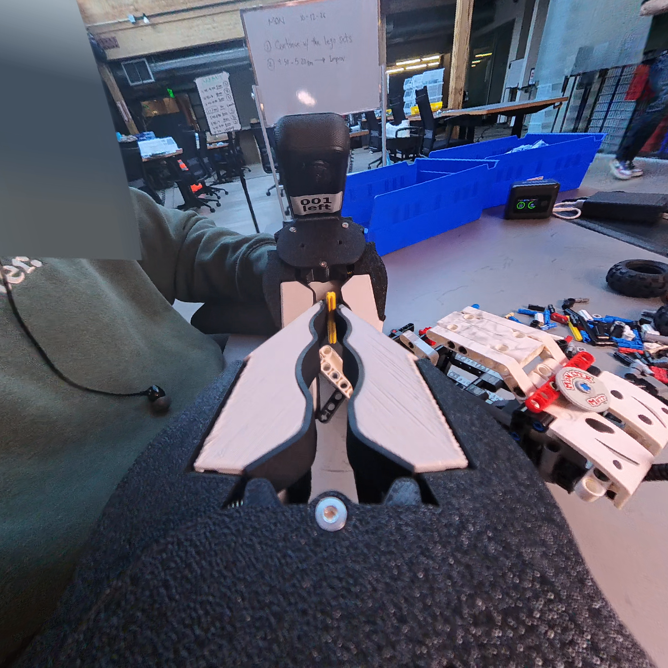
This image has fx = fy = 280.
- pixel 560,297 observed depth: 12.9 inches
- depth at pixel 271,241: 13.9 inches
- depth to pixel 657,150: 133.2 inches
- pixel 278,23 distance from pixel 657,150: 178.9 inches
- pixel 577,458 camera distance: 5.4 inches
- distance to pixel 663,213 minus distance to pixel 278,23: -53.2 inches
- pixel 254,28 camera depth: 70.9 inches
